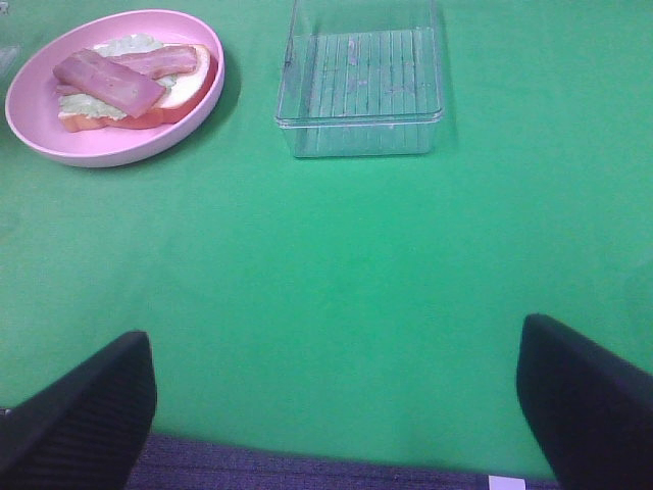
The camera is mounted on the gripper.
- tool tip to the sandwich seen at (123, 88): 0.43 metres
